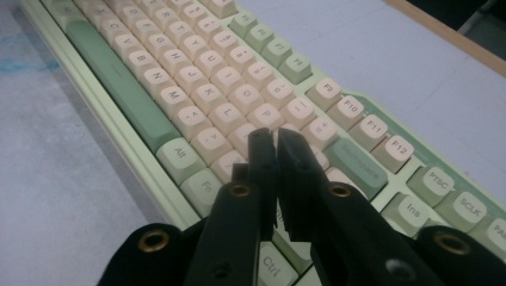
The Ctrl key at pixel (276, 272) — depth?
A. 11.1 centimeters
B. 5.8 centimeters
A
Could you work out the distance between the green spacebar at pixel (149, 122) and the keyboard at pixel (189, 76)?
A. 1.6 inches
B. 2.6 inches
A
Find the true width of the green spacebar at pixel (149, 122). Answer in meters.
0.017 meters.
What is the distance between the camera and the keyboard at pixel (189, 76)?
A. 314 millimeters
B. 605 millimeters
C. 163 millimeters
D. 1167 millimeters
C
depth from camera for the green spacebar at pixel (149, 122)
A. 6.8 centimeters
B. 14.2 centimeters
B
